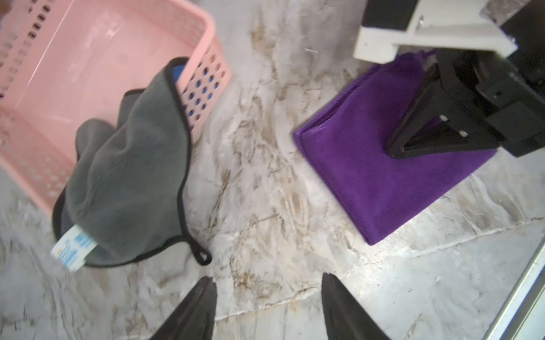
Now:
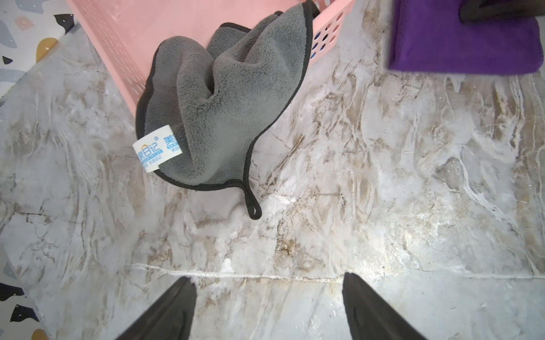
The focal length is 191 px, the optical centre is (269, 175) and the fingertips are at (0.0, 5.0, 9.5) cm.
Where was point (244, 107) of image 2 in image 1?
[126, 193]
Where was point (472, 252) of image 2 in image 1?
[413, 231]
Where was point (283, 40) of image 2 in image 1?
[151, 112]
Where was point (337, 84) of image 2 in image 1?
[245, 110]
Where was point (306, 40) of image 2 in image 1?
[175, 102]
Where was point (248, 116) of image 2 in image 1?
[139, 194]
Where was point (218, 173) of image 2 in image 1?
[153, 238]
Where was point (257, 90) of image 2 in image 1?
[131, 174]
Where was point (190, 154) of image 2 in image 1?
[103, 243]
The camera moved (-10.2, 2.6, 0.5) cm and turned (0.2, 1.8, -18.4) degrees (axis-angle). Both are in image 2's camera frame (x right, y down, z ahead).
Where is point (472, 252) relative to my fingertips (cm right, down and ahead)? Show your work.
Same point in image 1: (413, 231)
Lens distortion: small
Without the rotation = (413, 231) rotated by (-0.2, -1.8, 18.4) degrees = (380, 271)
Disparity in x = 380 − 472 = -92 px
Pixels from centre = 380 − 269 = 111 px
Depth = (focal length × move right − pixels from centre × move ahead) / disparity = (191 × (-10.2) − 111 × 0.5) / (-92) = (-1948.2 − 55.5) / (-92) = -2003.7 / (-92) = 21.8 cm
Right of the camera ≈ 23.3 cm
Down from the camera ≈ 8.3 cm
Offset = (right, down, depth) − fingertips = (23.3, 8.3, 21.8) − (0.0, 5.0, 9.5) = (23.3, 3.3, 12.3) cm
If I closed now, would that point be between the fingertips? no
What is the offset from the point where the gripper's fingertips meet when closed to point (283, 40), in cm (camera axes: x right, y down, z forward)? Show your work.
Same point in image 1: (151, 112)
Lens distortion: small
Without the rotation = (151, 112) rotated by (-0.2, -1.8, 18.4) degrees = (169, 76)
Disparity in x = 169 − 283 = -114 px
Pixels from centre = 169 − 269 = -100 px
Depth = (focal length × move right − pixels from centre × move ahead) / disparity = (191 × (-10.2) − (-100) × 0.5) / (-114) = (-1948.2 − (-50)) / (-114) = -1898.2 / (-114) = 16.7 cm
Right of the camera ≈ 1.3 cm
Down from the camera ≈ -11.1 cm
Offset = (right, down, depth) − fingertips = (1.3, -11.1, 16.7) − (0.0, 5.0, 9.5) = (1.3, -16.1, 7.2) cm
If I closed now, would that point be between the fingertips? no
